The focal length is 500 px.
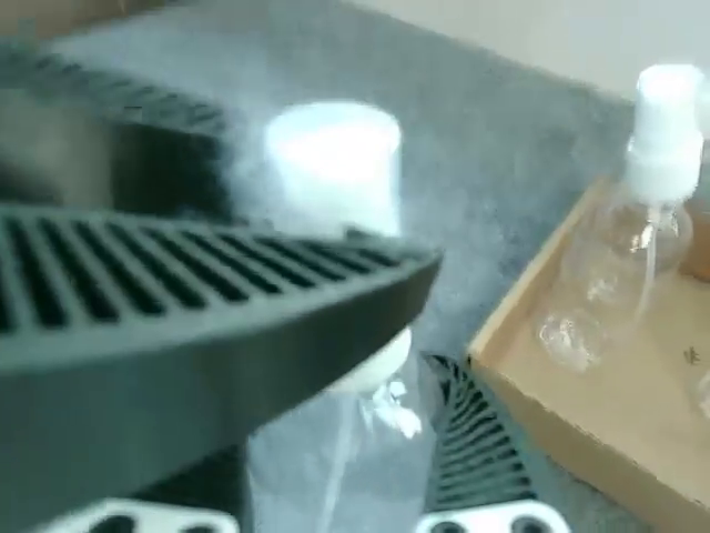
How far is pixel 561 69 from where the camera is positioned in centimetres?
43.9

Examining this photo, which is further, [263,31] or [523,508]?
[263,31]

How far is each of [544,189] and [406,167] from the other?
10.2cm

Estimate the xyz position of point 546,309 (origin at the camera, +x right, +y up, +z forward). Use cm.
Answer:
(9.6, -2.3, 26.9)

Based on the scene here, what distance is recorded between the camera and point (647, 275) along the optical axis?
7.79 inches

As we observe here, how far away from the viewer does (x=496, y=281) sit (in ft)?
0.985

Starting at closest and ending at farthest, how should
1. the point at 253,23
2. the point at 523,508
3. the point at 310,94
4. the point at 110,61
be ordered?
the point at 523,508, the point at 310,94, the point at 110,61, the point at 253,23

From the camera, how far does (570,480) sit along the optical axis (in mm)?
214

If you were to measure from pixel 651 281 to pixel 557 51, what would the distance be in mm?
306

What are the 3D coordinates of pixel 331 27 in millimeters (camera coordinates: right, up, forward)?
(-41, 268, 561)

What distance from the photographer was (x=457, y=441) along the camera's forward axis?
90mm

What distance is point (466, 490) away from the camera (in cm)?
8.0

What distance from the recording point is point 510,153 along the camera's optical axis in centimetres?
38.9

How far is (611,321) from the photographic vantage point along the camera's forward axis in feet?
0.753

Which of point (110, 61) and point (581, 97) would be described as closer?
point (581, 97)

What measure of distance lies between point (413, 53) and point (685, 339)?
0.373m

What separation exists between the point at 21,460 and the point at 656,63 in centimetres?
46.0
